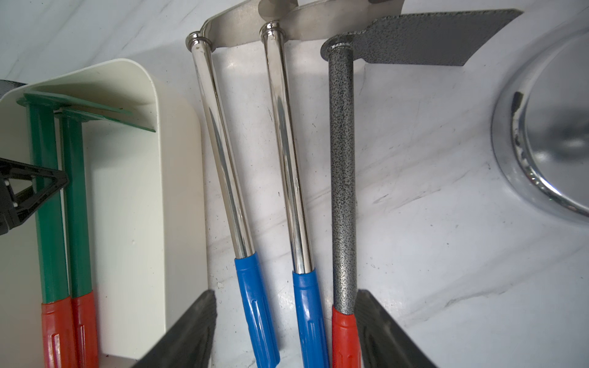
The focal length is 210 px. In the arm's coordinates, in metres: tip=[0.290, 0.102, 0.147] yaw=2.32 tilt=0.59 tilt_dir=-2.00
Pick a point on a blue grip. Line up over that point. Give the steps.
Blue grip: pixel (260, 325)
Spot straight below the gripper: (317, 244)
Error right in the image ≈ -0.056 m
Error up in the image ≈ -0.076 m
Image right, in the arm's axes = (cos(yaw), sin(yaw)) = (cos(2.32), sin(2.32)) = (-0.681, 0.732)
Image up, in the arm's axes = (-sin(yaw), cos(yaw)) = (-0.732, -0.681)
Move = error right * image right + error up * image up = -0.056 * (-0.681, 0.732) + (-0.076) * (-0.732, -0.681) = (0.094, 0.011) m
Goal = tip + move = (0.290, 0.102) + (0.094, 0.011) = (0.384, 0.113) m
Distance to move = sqrt(0.094^2 + 0.011^2) = 0.095 m
Lined up already (within 0.02 m)? 0.095 >= 0.02, so no
